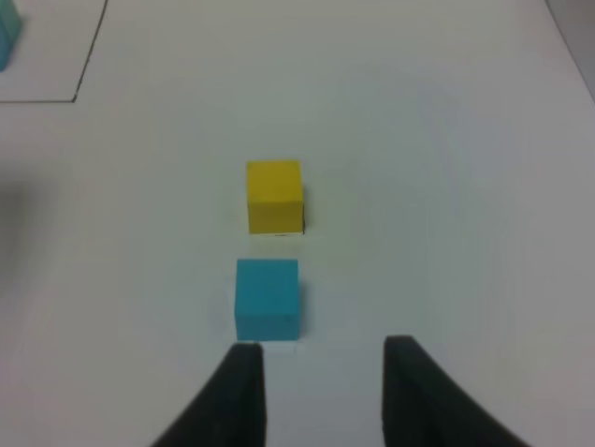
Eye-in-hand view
**Distance between pixel column 296, row 332 and pixel column 491, row 266 please
(in cm) Answer in JSON.**
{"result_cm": 15.8}

**How far back from the lens is pixel column 371, row 186? (in cm) Answer in JSON.**
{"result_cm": 46.5}

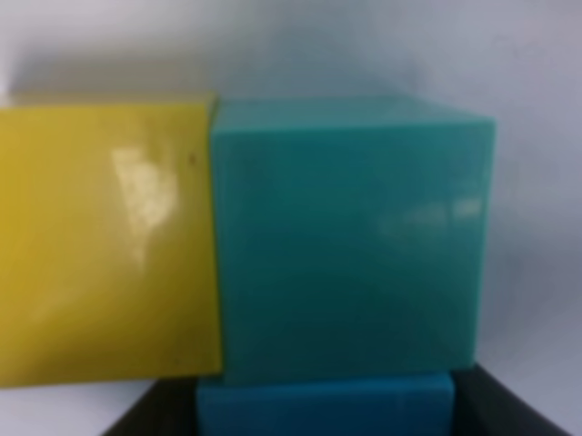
**Distance between pixel column 557, row 176 and pixel column 25, row 329 please
(in cm) Answer in JSON.**
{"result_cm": 10.5}

**How far back from the lens is pixel column 233, row 16? (in cm) Answer in JSON.**
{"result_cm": 10.6}

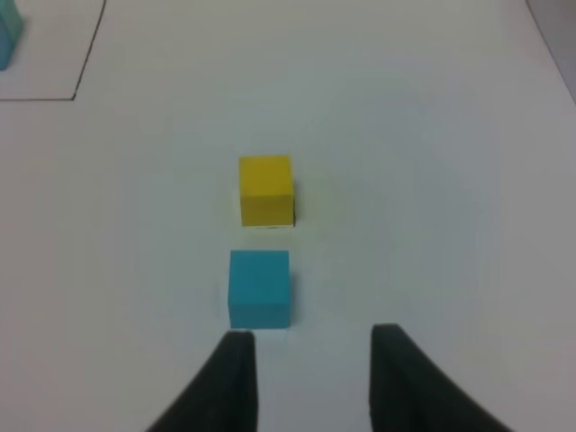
**Distance between pixel column 73, row 73 and pixel column 76, row 300 please
(in cm) Answer in JSON.**
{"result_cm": 24.9}

**How far back from the lens is pixel column 73, row 73? (in cm) Answer in JSON.**
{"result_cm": 52.9}

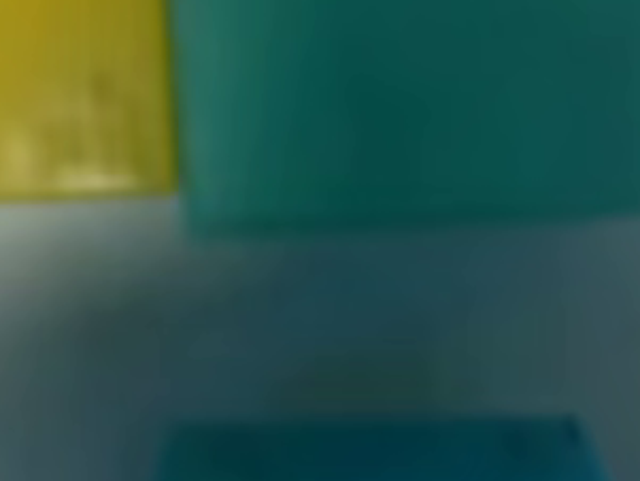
**Distance between pixel column 58, row 150 and pixel column 598, row 271 please
(in cm) Answer in JSON.**
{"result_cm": 5.9}

**How far back from the lens is pixel column 271, row 35? (in cm) Answer in JSON.**
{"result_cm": 8.2}

